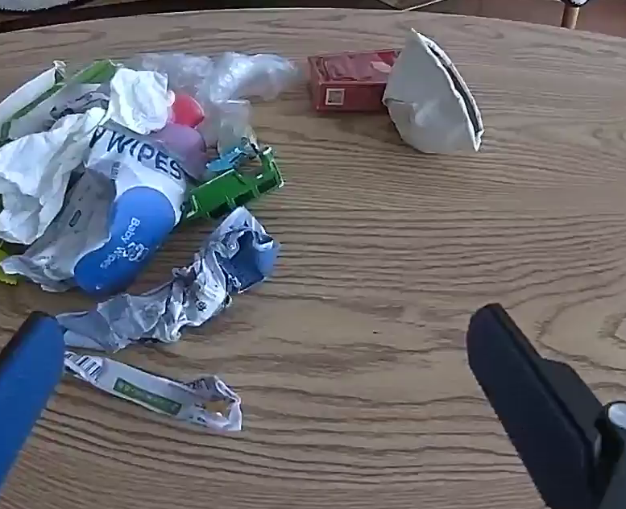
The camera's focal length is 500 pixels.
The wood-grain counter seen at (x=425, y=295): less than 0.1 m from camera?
No

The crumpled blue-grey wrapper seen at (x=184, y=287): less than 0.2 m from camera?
No

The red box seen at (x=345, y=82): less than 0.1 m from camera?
No

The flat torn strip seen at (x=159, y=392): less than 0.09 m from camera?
No

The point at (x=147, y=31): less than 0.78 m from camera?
Yes

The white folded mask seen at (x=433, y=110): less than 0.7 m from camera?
Yes

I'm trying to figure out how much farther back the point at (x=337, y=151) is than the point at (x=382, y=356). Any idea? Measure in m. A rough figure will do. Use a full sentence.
The front-to-back separation from the point at (x=382, y=356) back to the point at (x=337, y=151) is 0.09 m.

